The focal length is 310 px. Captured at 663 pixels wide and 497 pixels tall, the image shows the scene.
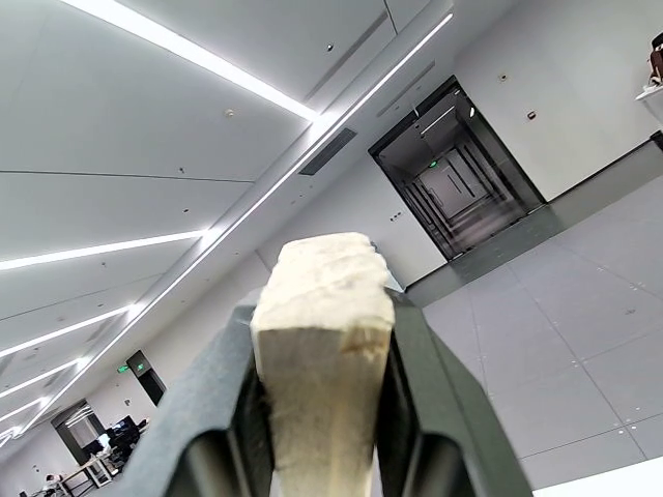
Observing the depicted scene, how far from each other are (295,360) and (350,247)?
37mm

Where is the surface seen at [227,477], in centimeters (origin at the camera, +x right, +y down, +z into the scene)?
(-1.8, 3.7, 5.5)

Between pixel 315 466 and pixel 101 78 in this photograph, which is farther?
pixel 101 78

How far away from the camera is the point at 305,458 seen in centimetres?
7.2

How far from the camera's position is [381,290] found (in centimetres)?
6.8

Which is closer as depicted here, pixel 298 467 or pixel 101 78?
pixel 298 467

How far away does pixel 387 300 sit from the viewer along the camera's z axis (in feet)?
0.216

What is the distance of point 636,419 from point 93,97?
277.5 centimetres

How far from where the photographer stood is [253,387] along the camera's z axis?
2.38 inches

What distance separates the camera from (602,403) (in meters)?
1.174

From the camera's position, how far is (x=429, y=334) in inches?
2.61

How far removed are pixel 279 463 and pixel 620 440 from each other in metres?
1.443

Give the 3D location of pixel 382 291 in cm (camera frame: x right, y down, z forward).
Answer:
(1.1, 0.5, 6.8)

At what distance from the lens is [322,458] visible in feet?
0.234

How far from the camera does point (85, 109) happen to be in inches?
66.78

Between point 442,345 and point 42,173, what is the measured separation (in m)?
2.538

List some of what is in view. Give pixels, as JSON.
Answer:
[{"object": "dark doorway", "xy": [455, 185]}]
